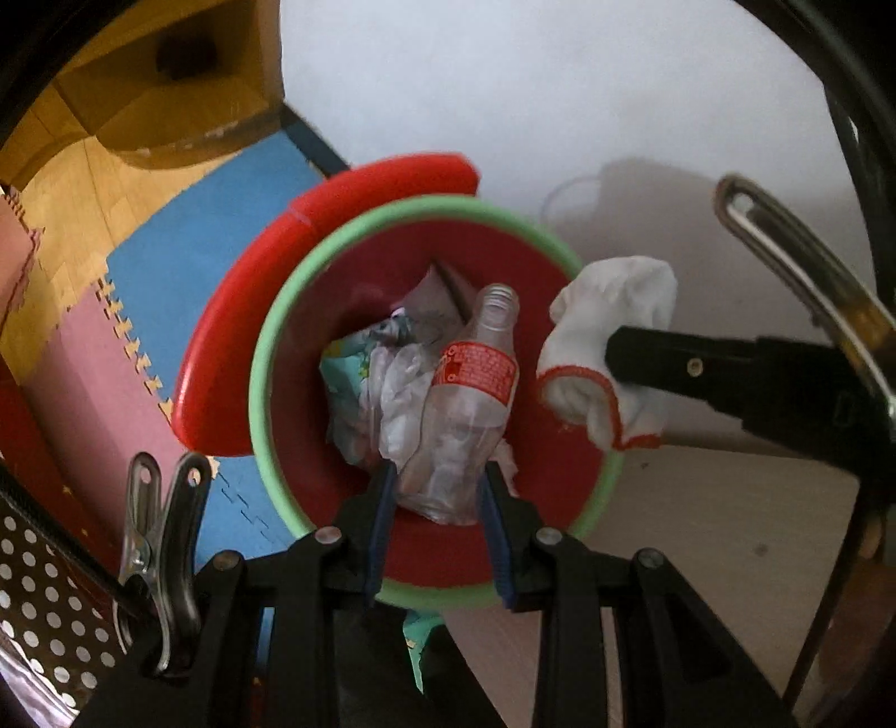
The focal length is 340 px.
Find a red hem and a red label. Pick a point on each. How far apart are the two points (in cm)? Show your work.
Red hem: at (615, 416), depth ~ 9.2 cm
Red label: at (476, 381), depth ~ 12.7 cm
Gap across the image ~ 4.0 cm
Depth gap = 12.7 - 9.2 = 3.5 cm
Straight-line distance = sqrt(gap across the image**2 + depth gap**2) = sqrt(4.0**2 + 3.5**2) = 5.3 cm
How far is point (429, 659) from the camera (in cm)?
56.9
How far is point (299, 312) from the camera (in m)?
0.183
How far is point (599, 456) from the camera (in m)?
0.227
